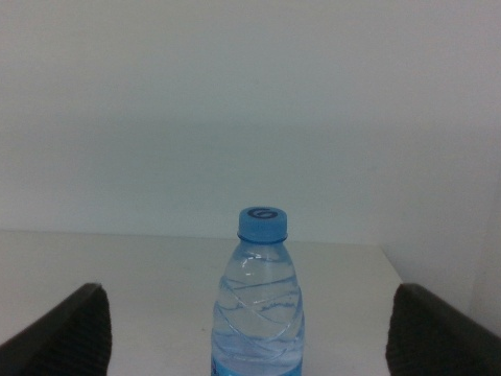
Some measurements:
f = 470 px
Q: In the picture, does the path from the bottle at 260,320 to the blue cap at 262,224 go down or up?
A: up
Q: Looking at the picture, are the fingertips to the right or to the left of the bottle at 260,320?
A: left
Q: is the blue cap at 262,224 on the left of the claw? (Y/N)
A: N
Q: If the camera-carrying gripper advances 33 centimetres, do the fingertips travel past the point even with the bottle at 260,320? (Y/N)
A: Y
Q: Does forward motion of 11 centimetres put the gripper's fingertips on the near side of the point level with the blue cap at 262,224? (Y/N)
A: Y
